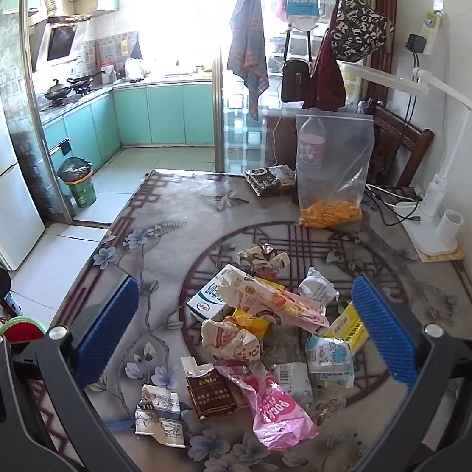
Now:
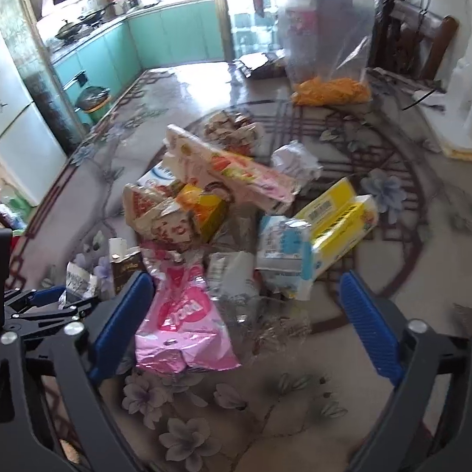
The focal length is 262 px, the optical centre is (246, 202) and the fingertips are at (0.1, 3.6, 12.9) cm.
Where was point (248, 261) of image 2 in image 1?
[304, 368]
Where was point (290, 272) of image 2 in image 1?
[341, 372]
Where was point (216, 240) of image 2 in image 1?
[272, 353]
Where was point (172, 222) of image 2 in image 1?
[249, 348]
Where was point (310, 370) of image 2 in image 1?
[346, 430]
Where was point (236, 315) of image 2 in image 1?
[304, 404]
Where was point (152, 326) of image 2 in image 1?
[258, 423]
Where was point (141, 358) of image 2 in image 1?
[268, 443]
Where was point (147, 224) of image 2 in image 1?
[230, 351]
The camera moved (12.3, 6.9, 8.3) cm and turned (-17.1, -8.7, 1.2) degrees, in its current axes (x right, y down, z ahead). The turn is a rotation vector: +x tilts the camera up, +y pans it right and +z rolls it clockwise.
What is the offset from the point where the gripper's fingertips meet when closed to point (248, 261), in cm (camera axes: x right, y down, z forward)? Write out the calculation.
Same point in image 1: (304, 368)
Lens distortion: too large to triangulate
Depth by eye ≈ 23.7 cm
Right of the camera ≈ 0.2 cm
Down from the camera ≈ 5.5 cm
From the fingertips = (right, down, depth) - fingertips = (0.2, 5.5, 23.7) - (0.1, 3.6, 12.9) = (0.1, 1.9, 10.8) cm
If I closed now, would that point be between the fingertips? no
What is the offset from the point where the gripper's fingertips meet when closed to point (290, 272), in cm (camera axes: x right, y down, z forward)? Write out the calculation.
Same point in image 1: (341, 372)
Lens distortion: too large to triangulate
Depth by eye ≈ 19.7 cm
Right of the camera ≈ 3.5 cm
Down from the camera ≈ 5.4 cm
From the fingertips = (right, down, depth) - fingertips = (3.5, 5.4, 19.7) - (0.1, 3.6, 12.9) = (3.4, 1.8, 6.8) cm
If I closed now, would that point be between the fingertips? no
